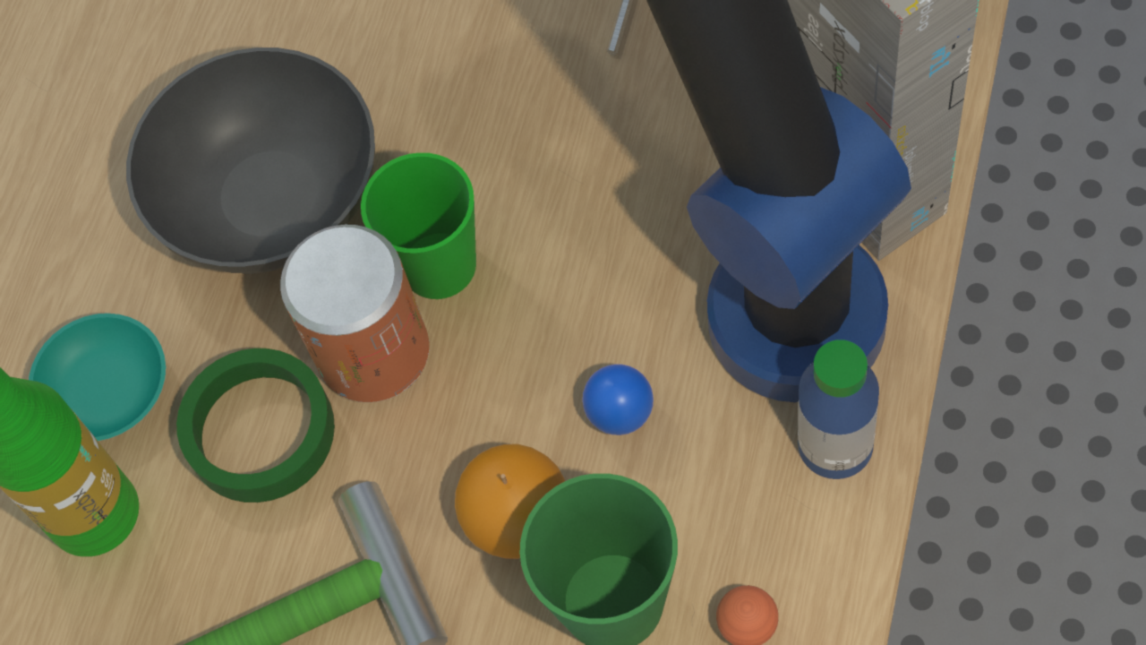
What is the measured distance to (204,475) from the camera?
4.067 ft

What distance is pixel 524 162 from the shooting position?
4.404 ft

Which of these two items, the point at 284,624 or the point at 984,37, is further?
the point at 984,37

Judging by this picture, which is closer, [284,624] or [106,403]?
[284,624]

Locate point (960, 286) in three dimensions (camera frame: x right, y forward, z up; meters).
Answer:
(0.446, 2.300, 0.042)

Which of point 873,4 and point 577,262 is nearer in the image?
point 873,4

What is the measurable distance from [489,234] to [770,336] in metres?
0.212

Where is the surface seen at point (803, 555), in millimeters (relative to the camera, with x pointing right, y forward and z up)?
(139, 1205, -141)

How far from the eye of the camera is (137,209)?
4.231 ft

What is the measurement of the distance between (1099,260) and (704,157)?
1.097 m

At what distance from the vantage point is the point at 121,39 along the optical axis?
1418 millimetres

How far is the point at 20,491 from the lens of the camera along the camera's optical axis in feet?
3.758

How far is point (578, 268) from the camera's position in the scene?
4.278ft

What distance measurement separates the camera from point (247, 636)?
119.1cm

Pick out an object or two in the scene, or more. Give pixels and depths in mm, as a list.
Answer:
- bottle (837, 411): 1141 mm
- can (355, 313): 1181 mm

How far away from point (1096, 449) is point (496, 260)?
3.611 ft

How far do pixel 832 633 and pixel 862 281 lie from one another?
219 millimetres

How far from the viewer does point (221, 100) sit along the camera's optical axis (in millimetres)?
1355
